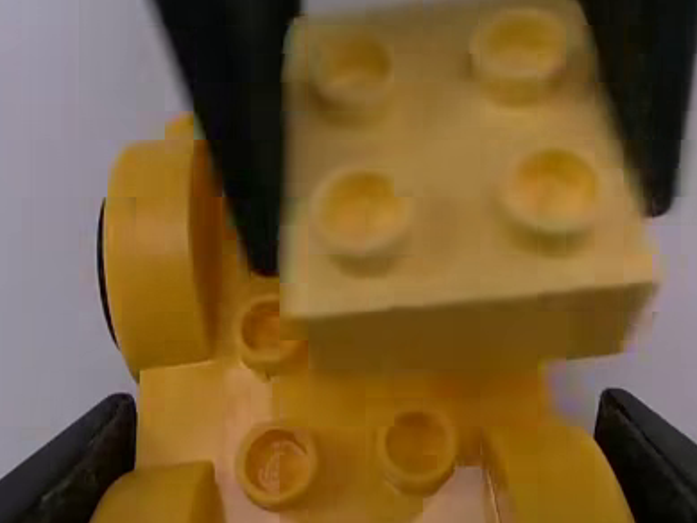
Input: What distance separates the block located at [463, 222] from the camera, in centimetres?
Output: 6.7
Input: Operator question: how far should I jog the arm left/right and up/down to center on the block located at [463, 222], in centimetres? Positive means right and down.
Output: +0.8, -3.9
